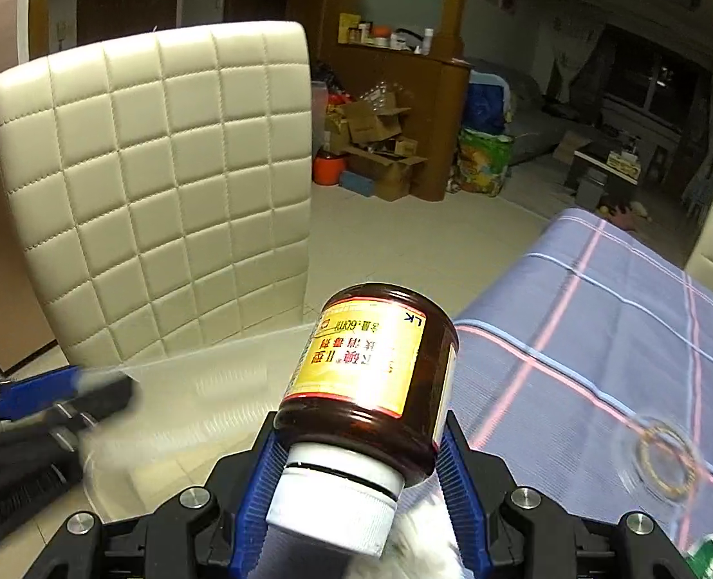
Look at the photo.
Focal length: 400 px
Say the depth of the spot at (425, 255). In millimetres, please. 1851 mm.
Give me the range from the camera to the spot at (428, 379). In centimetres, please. 9.4 cm.
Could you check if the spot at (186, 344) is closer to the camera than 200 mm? No.
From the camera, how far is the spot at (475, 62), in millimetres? 3534 mm.
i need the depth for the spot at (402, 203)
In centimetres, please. 228.7 cm.
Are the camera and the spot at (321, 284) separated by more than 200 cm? No.
